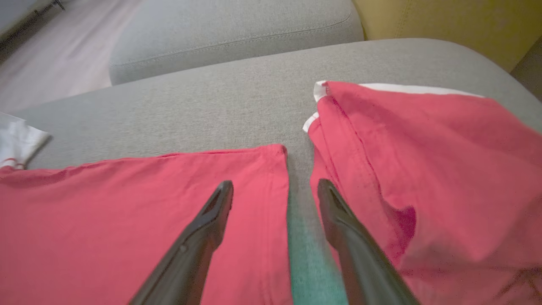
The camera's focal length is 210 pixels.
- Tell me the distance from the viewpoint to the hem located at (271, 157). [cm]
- 16.6 centimetres
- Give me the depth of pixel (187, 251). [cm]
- 6.7 centimetres
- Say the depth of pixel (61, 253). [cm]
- 15.2 centimetres
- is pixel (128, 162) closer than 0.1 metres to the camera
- no
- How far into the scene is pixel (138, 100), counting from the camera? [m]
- 0.251 metres
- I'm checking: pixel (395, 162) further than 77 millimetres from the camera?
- yes
